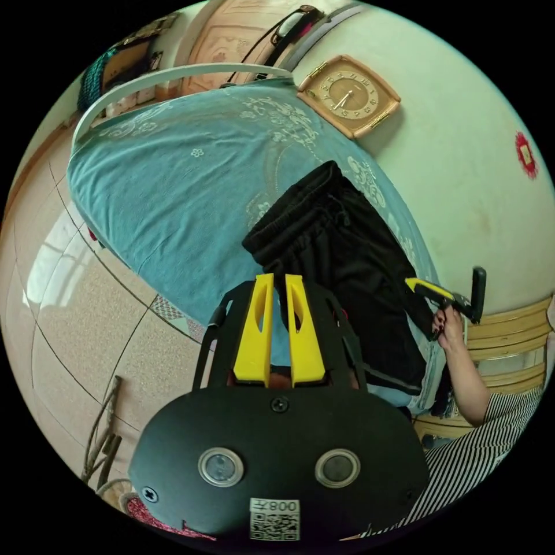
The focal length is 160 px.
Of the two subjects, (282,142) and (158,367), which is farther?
(158,367)

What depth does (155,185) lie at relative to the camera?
0.511 ft

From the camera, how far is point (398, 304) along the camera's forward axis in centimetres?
39.0

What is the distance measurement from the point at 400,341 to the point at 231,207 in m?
0.533

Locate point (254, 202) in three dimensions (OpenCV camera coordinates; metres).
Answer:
(-0.039, -0.120, 0.227)

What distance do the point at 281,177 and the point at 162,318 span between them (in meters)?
0.656

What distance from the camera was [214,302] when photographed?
0.187 meters

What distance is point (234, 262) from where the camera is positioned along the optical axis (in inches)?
7.88

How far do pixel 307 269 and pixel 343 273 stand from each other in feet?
0.318

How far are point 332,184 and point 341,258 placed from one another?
15.5 centimetres

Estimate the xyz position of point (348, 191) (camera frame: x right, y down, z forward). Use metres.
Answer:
(0.161, -0.212, 0.328)

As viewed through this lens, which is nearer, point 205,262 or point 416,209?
point 205,262

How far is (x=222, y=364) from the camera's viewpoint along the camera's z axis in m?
0.063

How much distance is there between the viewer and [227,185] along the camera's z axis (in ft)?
0.686

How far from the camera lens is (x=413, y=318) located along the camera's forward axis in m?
0.464

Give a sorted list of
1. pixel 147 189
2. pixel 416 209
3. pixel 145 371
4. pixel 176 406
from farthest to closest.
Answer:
pixel 416 209, pixel 145 371, pixel 147 189, pixel 176 406

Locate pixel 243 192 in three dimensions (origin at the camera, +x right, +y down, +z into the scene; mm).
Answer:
(-56, -135, 220)

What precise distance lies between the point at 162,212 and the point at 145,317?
586 millimetres

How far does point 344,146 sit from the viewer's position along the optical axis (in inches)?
17.02

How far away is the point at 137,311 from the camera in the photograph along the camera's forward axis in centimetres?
50.5

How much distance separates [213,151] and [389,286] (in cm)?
48.7

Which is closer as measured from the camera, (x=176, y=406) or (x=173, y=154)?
(x=176, y=406)

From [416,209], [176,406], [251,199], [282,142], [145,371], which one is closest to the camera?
[176,406]
